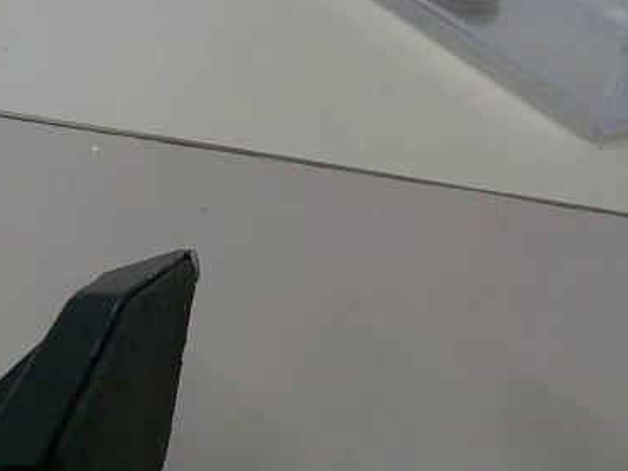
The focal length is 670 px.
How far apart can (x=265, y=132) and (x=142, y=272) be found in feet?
0.405

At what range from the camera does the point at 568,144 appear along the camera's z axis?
234 mm

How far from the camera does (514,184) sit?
204mm

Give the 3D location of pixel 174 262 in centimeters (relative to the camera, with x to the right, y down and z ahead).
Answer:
(-1.9, 0.4, 9.4)

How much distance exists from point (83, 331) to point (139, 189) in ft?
0.351

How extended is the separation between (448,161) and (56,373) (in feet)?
0.536

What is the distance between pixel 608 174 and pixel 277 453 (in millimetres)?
162

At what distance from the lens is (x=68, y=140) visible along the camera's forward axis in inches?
7.32

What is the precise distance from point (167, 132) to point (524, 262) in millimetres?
107

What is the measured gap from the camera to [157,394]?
0.083 meters

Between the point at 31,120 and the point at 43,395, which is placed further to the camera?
the point at 31,120

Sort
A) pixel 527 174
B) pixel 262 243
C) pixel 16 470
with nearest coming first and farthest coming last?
pixel 16 470
pixel 262 243
pixel 527 174

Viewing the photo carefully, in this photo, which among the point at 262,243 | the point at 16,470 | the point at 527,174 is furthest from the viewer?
the point at 527,174

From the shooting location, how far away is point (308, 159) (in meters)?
0.197

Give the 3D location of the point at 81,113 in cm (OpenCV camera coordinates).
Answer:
(-6.7, -3.5, 19.8)

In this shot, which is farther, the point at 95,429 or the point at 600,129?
the point at 600,129

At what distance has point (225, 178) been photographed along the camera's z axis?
0.183 metres

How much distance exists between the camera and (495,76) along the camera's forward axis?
0.268 m

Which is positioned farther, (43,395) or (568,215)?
(568,215)

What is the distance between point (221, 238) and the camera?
0.161 meters

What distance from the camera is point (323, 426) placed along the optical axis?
0.390 feet

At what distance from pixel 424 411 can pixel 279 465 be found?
3.1 centimetres

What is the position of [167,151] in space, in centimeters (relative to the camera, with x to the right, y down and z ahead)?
(-4.1, -2.4, 18.9)
